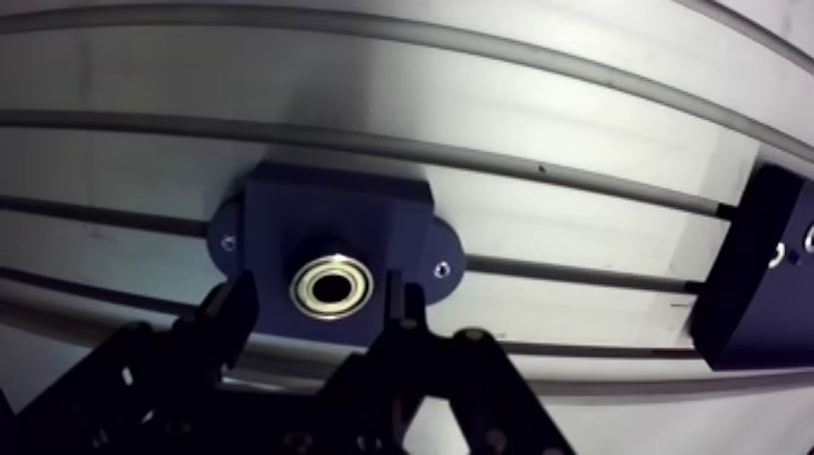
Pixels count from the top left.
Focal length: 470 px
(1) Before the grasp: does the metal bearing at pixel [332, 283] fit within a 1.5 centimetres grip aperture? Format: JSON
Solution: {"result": false}
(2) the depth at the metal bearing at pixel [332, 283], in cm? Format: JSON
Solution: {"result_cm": 18.7}
